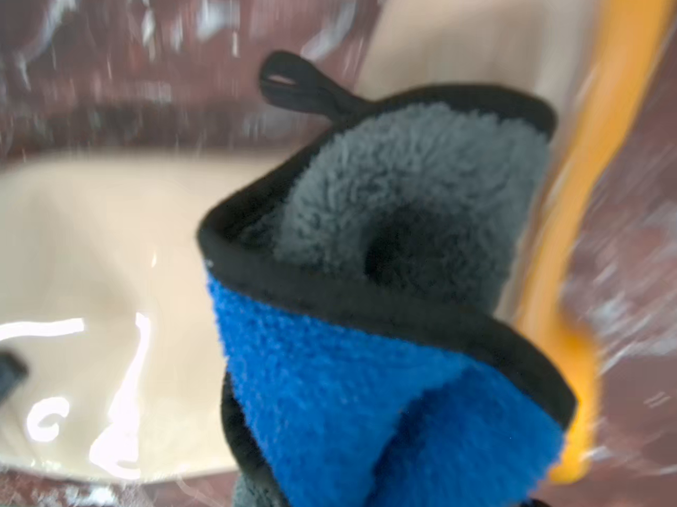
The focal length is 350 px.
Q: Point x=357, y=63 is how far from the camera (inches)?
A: About 6.7 in from the camera.
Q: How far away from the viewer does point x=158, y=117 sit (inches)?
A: Maybe 7.8 in.
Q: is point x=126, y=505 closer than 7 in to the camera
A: No.
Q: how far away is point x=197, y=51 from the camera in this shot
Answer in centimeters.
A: Somewhere near 18.7 cm.
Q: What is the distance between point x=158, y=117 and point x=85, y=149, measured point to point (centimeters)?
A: Best guess: 5.6 cm.
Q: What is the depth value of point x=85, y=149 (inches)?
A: Roughly 8.4 in from the viewpoint.
